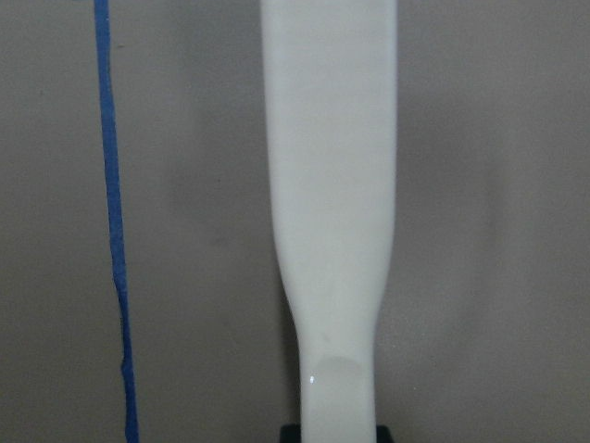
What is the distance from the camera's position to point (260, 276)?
0.969ft

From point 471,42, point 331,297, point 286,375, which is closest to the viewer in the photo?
point 331,297

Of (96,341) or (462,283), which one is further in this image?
(96,341)

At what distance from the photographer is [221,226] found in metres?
0.294

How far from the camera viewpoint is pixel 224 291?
298mm

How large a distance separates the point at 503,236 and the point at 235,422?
225 millimetres

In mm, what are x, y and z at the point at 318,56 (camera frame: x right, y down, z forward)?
(7, -50, 130)

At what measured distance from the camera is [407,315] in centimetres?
29.1

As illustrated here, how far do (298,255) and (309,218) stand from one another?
0.041 ft

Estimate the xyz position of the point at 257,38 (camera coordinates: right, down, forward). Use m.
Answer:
(-0.024, -0.120, 0.281)

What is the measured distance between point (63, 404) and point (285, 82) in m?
0.303

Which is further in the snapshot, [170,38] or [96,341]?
[96,341]

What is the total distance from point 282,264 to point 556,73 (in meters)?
0.241

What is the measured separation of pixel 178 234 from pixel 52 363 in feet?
0.442

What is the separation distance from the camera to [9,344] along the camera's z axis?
12.27 inches

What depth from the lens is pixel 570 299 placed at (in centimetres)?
28.4

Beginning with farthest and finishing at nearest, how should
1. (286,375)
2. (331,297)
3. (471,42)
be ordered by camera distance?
(286,375) > (471,42) > (331,297)

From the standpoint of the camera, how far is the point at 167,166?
11.52 inches

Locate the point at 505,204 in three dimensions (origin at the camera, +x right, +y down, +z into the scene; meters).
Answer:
(0.138, -0.011, 0.281)

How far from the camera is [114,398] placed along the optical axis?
1.017ft

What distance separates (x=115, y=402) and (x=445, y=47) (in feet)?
1.096

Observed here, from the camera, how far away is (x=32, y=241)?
11.95 inches

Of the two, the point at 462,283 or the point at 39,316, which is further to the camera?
the point at 39,316
